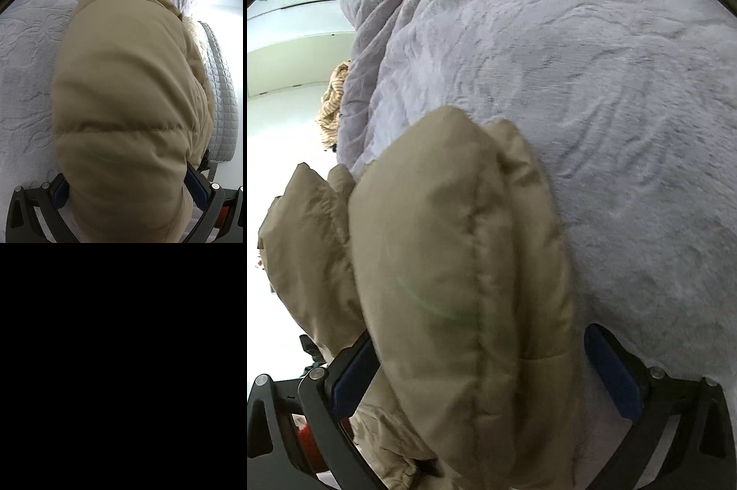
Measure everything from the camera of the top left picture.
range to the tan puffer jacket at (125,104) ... 5.6 cm
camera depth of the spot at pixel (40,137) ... 9.7 cm
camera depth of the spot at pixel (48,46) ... 8.7 cm
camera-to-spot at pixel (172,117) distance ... 6.3 cm
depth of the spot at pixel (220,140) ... 74.2 cm
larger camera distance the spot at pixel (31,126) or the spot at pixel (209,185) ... the spot at pixel (31,126)
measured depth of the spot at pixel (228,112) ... 69.4 cm
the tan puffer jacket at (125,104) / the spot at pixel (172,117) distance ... 2.9 cm
